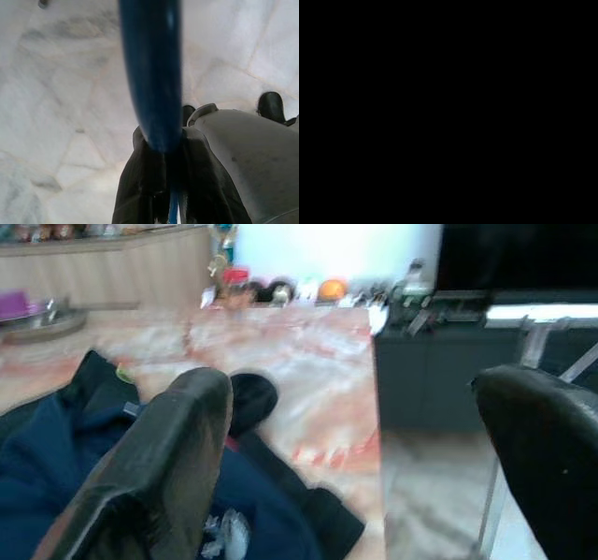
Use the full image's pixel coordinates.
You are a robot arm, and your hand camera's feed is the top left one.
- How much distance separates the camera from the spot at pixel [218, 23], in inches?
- It's about 23.2 inches away.
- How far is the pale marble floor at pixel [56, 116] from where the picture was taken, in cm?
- The depth is 68.4 centimetres.
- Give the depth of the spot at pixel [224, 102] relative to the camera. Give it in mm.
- Close to 606 millimetres.
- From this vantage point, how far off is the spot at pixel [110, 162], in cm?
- Somewhere near 67.2 centimetres.
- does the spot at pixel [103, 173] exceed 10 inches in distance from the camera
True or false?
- true
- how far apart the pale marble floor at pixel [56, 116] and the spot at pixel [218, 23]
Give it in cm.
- Around 63.4 centimetres, point to point.
